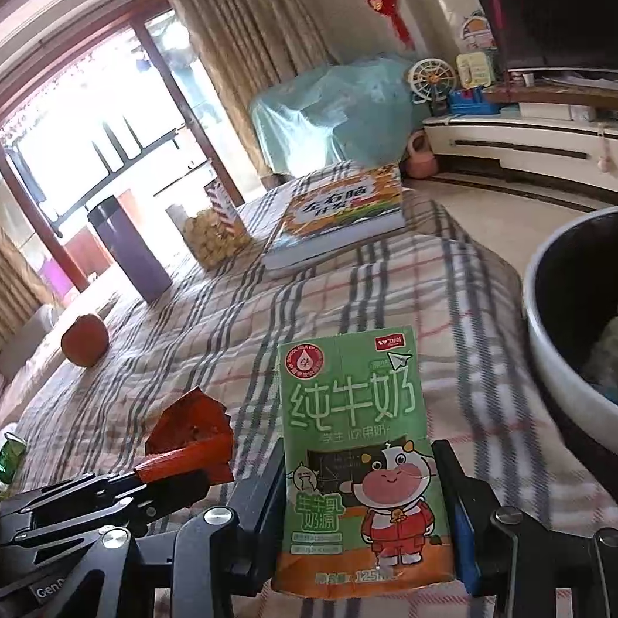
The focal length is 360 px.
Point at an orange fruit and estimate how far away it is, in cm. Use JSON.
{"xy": [85, 338], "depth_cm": 46.9}
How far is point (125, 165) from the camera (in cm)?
281.3
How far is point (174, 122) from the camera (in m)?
2.85
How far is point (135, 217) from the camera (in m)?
3.08
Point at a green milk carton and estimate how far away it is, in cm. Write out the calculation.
Position in the image: (358, 451)
Edges: (285, 470), (434, 457)
Apparent span = sqrt((434 - 285)^2 + (470 - 457)^2) = 150 px
Actual span ≈ 4.1 cm
Distance = focal length * actual span / apparent span = 360 * 4.1 / 150 = 9.8 cm
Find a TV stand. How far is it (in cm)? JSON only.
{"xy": [556, 134], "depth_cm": 101.7}
